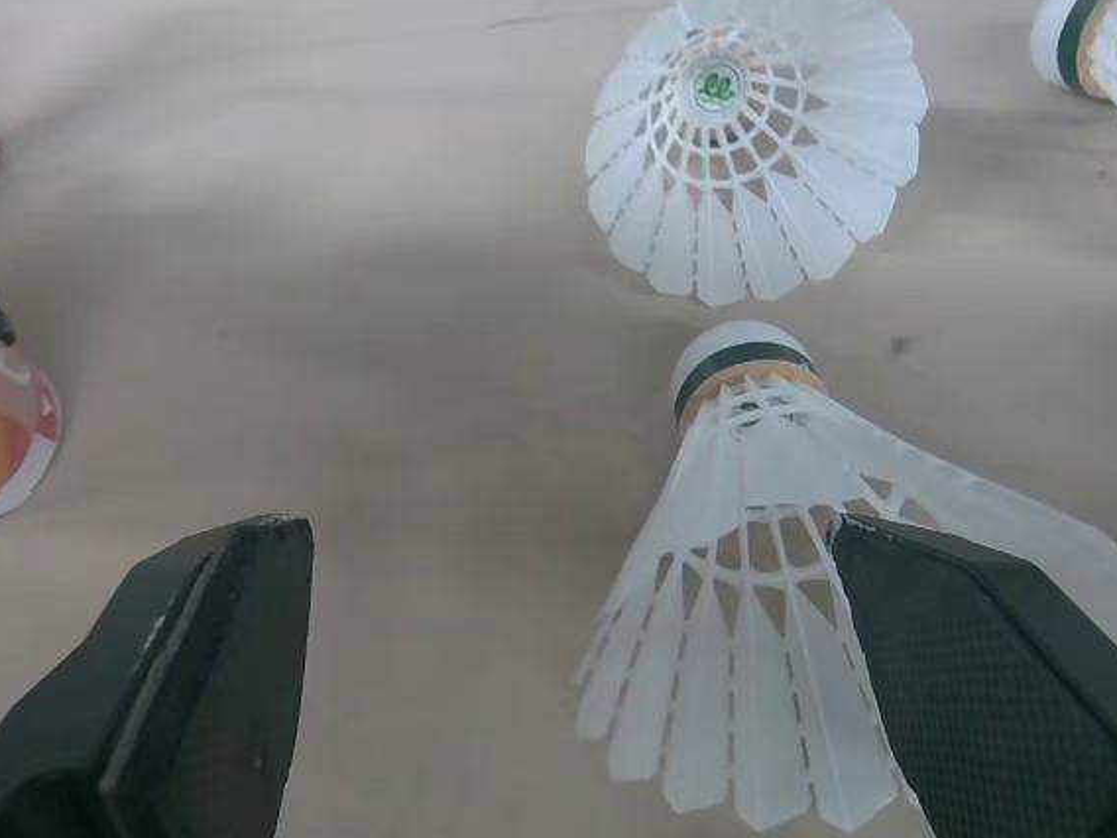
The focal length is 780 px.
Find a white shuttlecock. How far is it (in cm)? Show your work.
Location: (756, 136)
Opposite edges: (587, 147), (917, 147)
Apparent size = 917 − 587 = 330 px
Real size ≈ 7.6 cm
Depth = focal length × real size ÷ apparent size = 780 × 7.6 ÷ 330 = 18.0 cm
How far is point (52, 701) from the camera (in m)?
0.059
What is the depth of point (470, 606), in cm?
14.2
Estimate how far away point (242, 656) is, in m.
0.071
